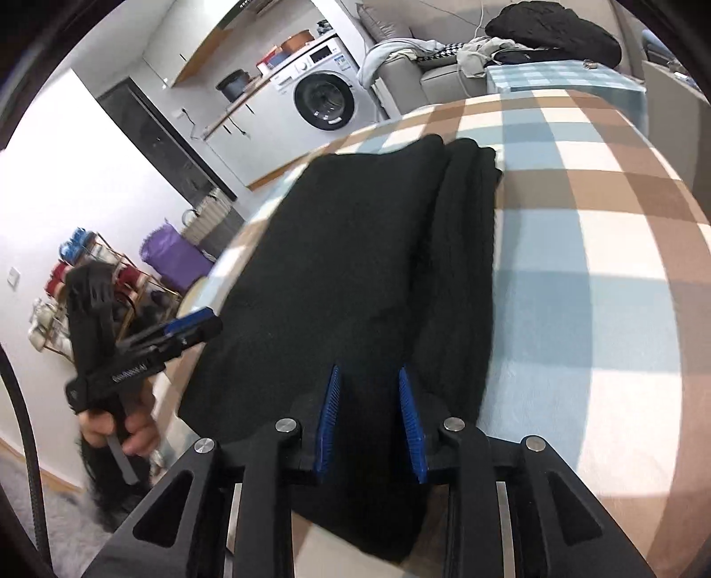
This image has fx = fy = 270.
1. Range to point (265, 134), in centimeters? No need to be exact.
231 cm.
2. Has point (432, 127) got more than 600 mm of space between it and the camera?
No.
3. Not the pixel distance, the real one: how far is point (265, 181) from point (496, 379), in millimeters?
3475 mm.
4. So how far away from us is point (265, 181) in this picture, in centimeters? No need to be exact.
295 cm.
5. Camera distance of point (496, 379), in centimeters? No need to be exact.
15 cm.
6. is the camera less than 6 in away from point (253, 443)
Yes.
